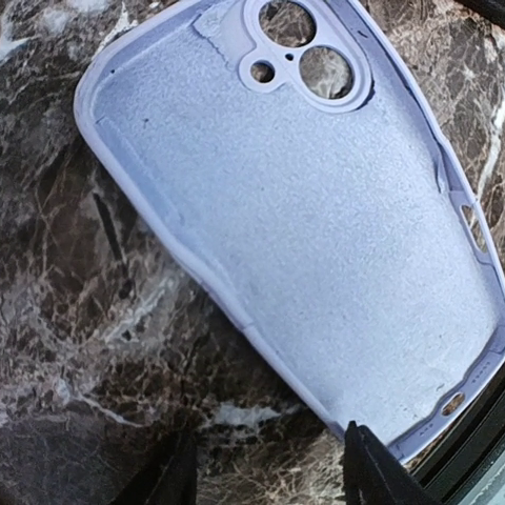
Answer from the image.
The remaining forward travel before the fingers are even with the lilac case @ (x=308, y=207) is 1.0 inches.
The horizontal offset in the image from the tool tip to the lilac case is 0.4 inches right.
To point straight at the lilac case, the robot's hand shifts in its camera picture up.
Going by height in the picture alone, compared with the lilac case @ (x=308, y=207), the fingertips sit lower.
